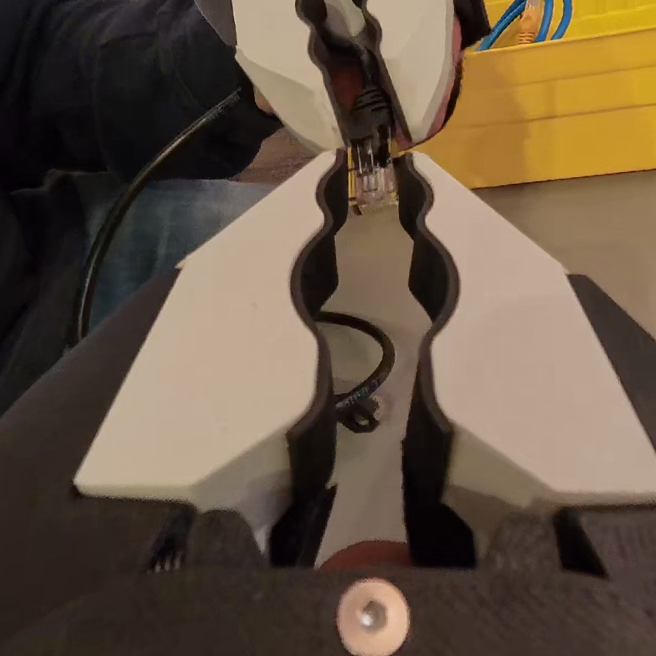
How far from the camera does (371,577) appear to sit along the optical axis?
0.058 m

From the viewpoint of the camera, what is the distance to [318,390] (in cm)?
7.8

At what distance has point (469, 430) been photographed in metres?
0.073

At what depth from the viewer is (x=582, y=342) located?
82mm

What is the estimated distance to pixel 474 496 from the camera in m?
0.074

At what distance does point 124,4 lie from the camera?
1.186 feet

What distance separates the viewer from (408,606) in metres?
0.056

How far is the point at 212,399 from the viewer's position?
7.8 cm

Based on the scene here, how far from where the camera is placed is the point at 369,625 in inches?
2.30
